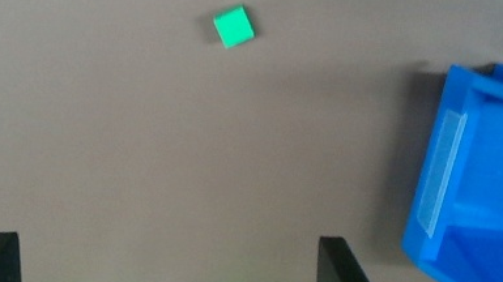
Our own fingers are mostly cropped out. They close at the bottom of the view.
how should u move the fingers to reach the green cube (side, height, depth)
A: left 4.4cm, up 8.4cm, forward 40.0cm
B: right 4.4cm, up 8.4cm, forward 40.0cm
C: left 4.4cm, down 8.4cm, forward 40.0cm
D: right 4.4cm, down 8.4cm, forward 40.0cm
B
